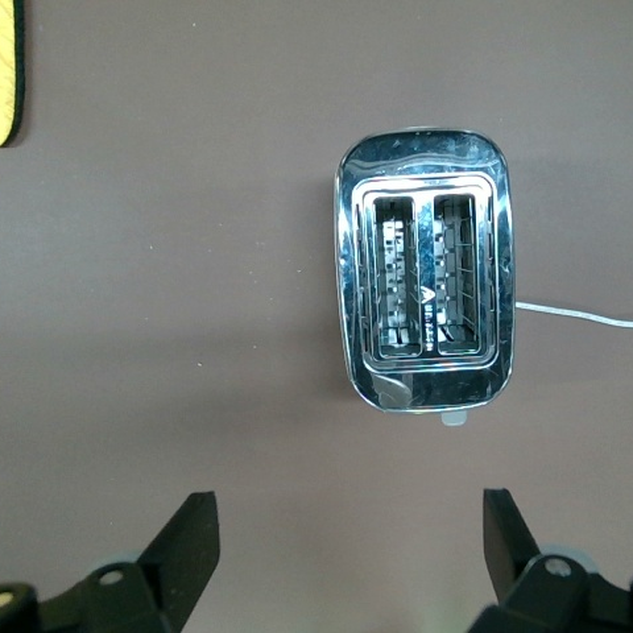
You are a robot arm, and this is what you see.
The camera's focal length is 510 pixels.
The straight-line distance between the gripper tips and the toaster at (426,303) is 299 mm.
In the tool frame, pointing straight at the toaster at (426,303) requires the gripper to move up.
